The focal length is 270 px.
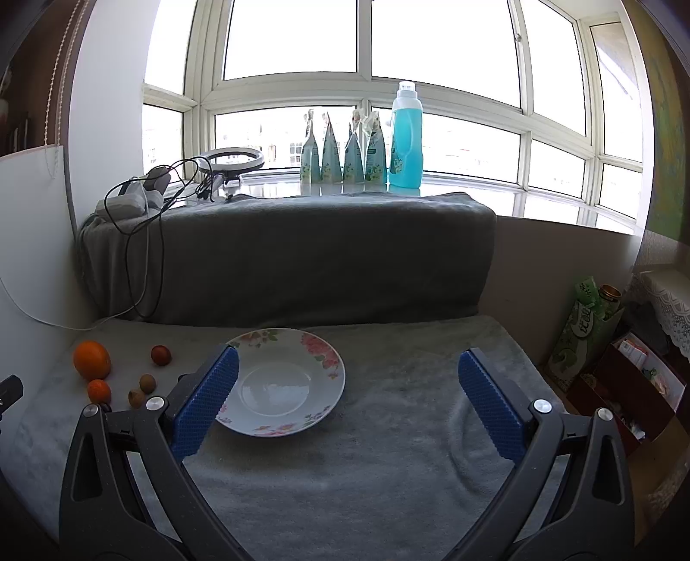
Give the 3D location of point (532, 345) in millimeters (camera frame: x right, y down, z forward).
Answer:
(496, 196, 562)

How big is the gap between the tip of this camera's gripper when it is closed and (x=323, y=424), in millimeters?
187

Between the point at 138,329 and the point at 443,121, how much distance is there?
53.20 inches

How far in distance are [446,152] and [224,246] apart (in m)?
1.130

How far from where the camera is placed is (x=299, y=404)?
28.2 centimetres

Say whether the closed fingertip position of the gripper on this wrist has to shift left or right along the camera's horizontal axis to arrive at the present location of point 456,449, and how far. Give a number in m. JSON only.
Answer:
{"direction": "right", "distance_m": 0.114}

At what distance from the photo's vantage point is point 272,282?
0.415 m

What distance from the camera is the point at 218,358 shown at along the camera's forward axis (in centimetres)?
9.0

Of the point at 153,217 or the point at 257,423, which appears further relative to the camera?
the point at 153,217

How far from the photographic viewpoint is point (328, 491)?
0.184 metres

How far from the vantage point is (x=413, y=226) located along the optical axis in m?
0.397

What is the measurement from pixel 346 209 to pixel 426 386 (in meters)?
0.270

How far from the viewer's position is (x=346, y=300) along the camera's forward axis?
441 millimetres

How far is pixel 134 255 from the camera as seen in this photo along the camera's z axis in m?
0.363

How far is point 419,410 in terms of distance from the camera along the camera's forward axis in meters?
0.273

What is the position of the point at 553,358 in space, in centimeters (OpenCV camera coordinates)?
(58.4, 24.3, 55.1)

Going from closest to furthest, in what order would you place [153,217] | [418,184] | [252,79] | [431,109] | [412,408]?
[412,408] → [153,217] → [418,184] → [252,79] → [431,109]

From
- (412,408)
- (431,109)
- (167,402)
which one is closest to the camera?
(167,402)

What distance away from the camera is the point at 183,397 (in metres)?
0.066

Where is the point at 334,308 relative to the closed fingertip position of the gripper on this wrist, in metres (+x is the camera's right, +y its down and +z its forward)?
(-0.022, 0.025, 0.315)

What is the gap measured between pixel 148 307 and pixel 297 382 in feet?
1.127

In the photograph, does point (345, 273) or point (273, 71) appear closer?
point (345, 273)

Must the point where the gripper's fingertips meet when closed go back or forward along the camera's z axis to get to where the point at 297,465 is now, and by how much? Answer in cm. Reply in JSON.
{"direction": "forward", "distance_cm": 8.1}

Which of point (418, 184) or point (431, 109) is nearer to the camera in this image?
point (418, 184)

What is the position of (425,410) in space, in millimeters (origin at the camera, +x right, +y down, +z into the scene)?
(93, 162, 272)

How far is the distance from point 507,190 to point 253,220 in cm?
123.9

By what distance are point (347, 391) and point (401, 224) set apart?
25.2 cm
